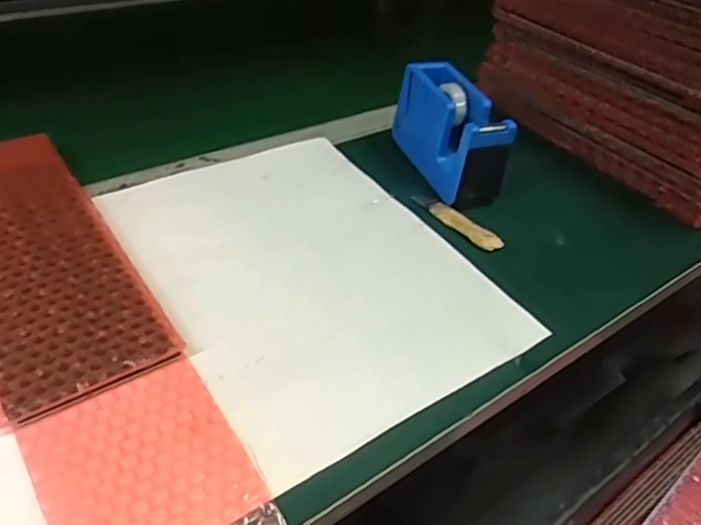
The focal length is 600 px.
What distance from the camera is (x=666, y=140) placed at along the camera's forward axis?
544 mm

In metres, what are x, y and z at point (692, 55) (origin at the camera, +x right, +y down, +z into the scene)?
(0.287, -0.174, 0.500)

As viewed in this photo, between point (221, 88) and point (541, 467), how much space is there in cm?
87.1

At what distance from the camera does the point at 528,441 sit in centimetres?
80.0

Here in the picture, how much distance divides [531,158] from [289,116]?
701 millimetres

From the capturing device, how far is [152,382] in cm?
35.6

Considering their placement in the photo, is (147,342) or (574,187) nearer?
(147,342)

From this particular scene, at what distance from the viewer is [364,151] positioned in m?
0.605

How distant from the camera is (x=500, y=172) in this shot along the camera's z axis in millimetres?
506

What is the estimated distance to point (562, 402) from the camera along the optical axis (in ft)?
2.586

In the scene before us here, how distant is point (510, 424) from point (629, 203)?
36.3 cm

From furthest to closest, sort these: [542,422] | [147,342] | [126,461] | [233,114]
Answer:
[233,114] > [542,422] > [147,342] > [126,461]

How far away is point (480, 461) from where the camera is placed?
847 mm

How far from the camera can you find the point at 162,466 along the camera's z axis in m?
0.315

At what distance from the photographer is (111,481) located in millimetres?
307

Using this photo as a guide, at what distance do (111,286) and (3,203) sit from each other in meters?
0.130

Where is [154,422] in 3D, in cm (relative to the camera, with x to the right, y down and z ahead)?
(-10.9, 8.9, 33.6)

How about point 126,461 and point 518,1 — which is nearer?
point 126,461

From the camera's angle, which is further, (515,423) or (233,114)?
(233,114)

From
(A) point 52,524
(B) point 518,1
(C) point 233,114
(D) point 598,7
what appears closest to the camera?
(A) point 52,524

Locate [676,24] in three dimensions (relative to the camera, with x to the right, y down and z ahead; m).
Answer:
(0.276, -0.202, 0.505)

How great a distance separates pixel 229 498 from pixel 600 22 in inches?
20.49

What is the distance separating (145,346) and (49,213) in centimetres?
15.9
